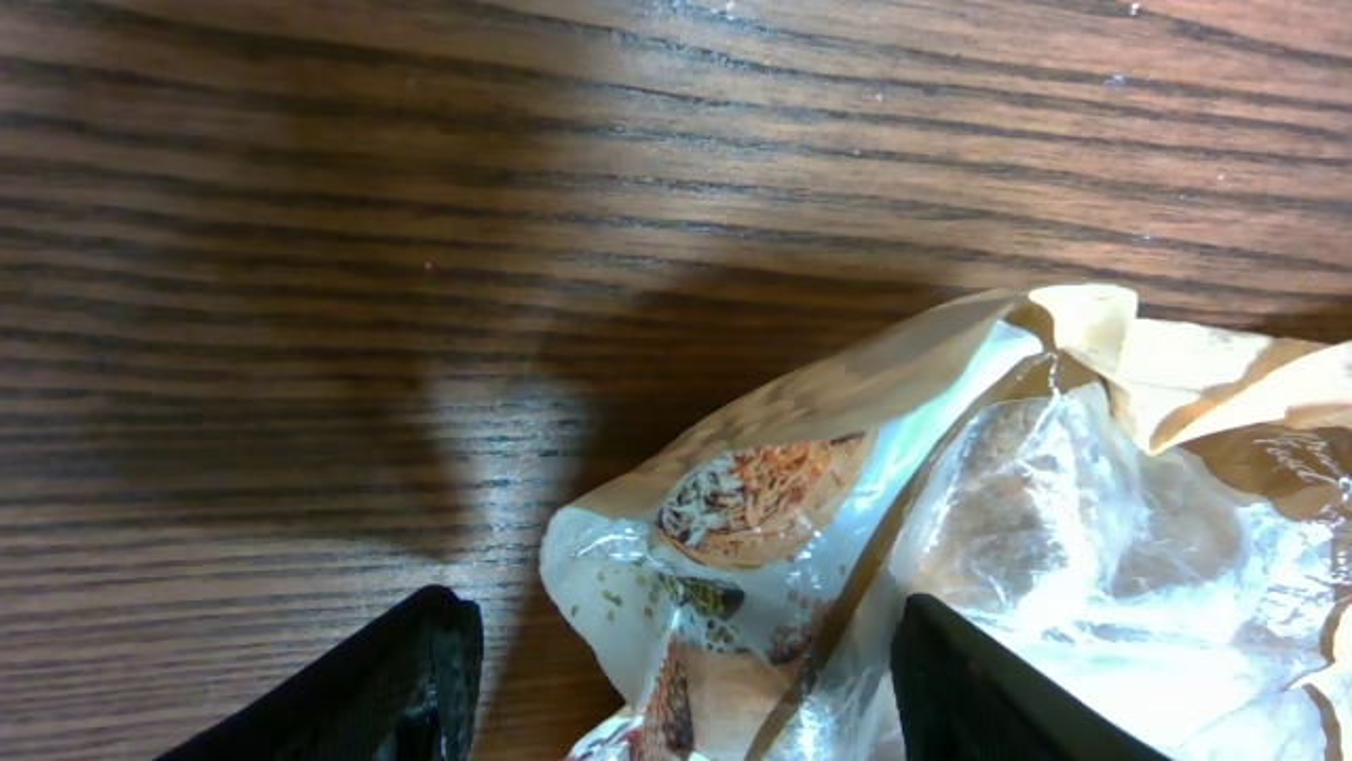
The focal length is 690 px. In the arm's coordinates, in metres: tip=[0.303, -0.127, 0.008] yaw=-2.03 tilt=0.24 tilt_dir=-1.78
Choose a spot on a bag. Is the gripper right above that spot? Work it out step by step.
Bag: pixel (772, 508)
Where the gripper would land: (672, 625)
Offset right in the image: about 0.012 m
Offset up in the image: about 0.021 m
Image right, in the arm's axes = (cos(yaw), sin(yaw)) = (cos(-2.03), sin(-2.03)) = (-0.443, -0.896)
Image up, in the arm's axes = (-sin(yaw), cos(yaw)) = (0.896, -0.443)
Move = offset right * image right + offset up * image up = 0.012 * (-0.443, -0.896) + 0.021 * (0.896, -0.443) = (0.014, -0.020) m
Target = tip + move = (0.303, -0.127) + (0.014, -0.020) = (0.317, -0.147) m
Distance to move = sqrt(0.014^2 + (-0.020)^2) = 0.024 m
Lined up (within 0.02 m)? 0.024 >= 0.02, so no
